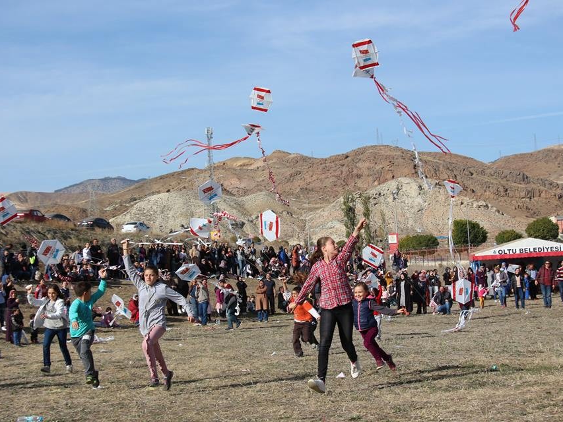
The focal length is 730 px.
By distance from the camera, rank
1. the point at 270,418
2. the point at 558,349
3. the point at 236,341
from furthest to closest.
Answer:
the point at 236,341, the point at 558,349, the point at 270,418

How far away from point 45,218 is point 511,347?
129ft

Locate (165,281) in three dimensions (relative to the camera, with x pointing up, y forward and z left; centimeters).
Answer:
(-225, 2298, 368)

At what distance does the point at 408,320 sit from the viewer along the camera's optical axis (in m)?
22.9

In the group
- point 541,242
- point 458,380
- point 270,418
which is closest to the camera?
point 270,418

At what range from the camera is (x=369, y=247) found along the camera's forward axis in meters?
24.5

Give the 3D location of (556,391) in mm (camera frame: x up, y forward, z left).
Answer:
(-1986, 7946, -3016)

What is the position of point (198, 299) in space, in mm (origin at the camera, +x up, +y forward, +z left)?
(-2823, 23084, 2623)

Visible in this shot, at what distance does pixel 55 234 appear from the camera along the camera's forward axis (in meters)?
38.2

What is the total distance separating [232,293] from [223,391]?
1203 cm

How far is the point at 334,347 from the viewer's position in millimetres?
14529

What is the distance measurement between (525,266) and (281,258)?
42.8 ft

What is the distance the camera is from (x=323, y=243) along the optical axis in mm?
9147

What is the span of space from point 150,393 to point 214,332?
11.3 m

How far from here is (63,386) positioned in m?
10.7

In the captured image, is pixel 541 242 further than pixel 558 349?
Yes

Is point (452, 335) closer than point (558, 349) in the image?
No

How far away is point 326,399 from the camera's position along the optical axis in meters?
8.37

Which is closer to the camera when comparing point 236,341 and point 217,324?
point 236,341

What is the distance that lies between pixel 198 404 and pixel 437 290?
1960cm

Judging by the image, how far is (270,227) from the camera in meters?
28.4

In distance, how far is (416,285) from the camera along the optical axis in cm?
2710

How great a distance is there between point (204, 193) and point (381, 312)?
19992mm
